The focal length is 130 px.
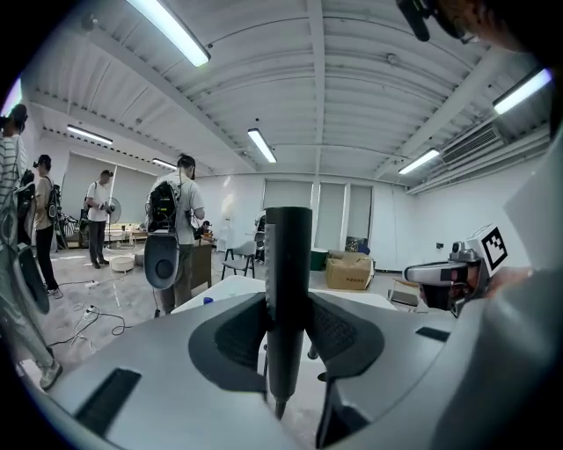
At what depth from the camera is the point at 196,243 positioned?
1.51 metres

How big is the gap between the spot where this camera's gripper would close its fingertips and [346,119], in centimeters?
250.0

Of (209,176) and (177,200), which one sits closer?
(177,200)

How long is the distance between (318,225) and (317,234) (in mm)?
264

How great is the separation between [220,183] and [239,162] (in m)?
1.15

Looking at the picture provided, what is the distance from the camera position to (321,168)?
3480 millimetres

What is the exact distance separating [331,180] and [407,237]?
2.90 m

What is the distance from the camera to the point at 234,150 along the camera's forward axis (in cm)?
258.6

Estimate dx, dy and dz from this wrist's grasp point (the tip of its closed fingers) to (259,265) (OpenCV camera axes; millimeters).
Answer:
(-613, 882, 3079)

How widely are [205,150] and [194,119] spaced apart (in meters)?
1.57

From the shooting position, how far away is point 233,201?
13.450 feet

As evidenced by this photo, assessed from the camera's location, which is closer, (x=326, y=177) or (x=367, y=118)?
(x=367, y=118)

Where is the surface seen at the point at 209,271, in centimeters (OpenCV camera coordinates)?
(-106.0, 61.3, 170.1)

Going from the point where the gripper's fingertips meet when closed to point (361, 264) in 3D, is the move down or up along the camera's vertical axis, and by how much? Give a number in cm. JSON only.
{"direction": "down", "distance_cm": 62.0}

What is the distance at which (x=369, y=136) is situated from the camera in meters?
1.88

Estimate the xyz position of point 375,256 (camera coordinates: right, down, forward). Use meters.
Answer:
(2.594, 0.807, 3.353)

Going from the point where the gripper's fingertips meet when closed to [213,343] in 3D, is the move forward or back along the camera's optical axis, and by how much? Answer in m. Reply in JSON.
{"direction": "back", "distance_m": 0.063}

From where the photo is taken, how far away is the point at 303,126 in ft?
6.38

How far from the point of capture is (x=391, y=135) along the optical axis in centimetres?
167.3

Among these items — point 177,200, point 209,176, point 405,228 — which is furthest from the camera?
point 209,176

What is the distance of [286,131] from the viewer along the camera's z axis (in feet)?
7.00

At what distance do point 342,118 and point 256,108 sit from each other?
132.8cm

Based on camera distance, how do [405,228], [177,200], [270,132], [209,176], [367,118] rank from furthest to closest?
[209,176], [405,228], [270,132], [367,118], [177,200]

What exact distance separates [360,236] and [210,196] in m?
5.04

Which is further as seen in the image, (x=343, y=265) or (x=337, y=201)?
(x=337, y=201)

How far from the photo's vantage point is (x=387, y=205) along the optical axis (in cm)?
329.2

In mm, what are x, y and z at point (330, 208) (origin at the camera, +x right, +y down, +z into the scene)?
(1347, -571, 3783)
